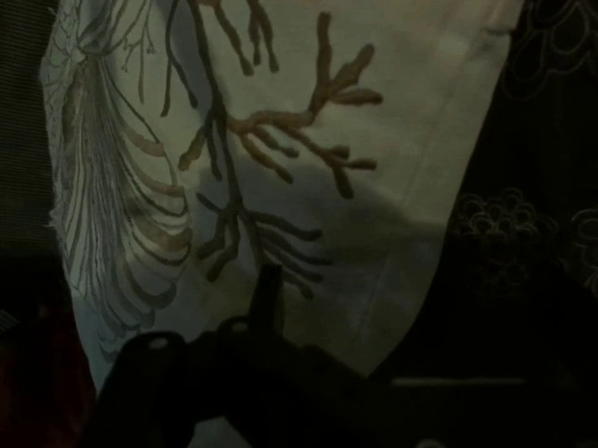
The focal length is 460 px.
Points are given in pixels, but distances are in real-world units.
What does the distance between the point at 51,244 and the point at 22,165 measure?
0.132 metres

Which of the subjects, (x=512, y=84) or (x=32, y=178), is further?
(x=32, y=178)

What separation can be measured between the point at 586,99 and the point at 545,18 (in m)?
0.031

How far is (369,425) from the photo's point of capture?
74 millimetres

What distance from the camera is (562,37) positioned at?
0.494 feet

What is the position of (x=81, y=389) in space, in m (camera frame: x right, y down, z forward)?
(-0.326, 0.249, 0.705)

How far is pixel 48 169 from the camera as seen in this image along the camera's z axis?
677 millimetres

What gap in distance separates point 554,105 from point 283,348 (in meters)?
0.127

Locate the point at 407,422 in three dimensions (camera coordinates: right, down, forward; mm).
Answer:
(18, 32, 73)

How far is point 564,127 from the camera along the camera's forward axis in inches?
6.03

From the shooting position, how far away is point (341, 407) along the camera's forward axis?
80 mm

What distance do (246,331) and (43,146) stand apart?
658 millimetres

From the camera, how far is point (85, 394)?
704 millimetres

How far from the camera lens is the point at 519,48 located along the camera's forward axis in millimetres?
159

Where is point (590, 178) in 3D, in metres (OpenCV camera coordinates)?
(0.100, -0.016, 0.151)

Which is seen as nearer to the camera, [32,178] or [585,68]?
[585,68]

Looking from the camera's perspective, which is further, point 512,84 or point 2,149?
point 2,149

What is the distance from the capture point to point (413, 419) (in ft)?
0.243

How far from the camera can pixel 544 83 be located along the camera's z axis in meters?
0.155

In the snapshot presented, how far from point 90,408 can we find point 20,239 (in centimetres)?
27.8
